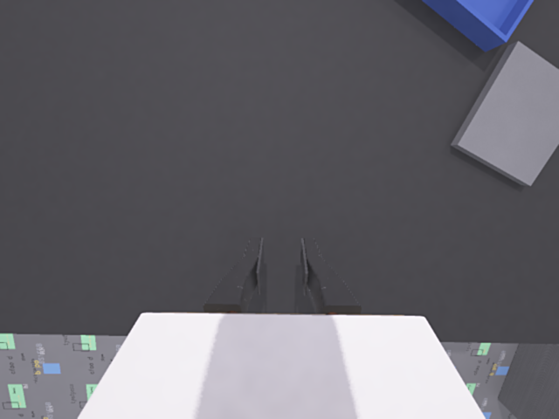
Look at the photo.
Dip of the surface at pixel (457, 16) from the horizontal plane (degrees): 90
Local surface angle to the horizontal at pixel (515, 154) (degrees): 0
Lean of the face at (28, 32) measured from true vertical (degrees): 90
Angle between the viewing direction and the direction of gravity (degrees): 14
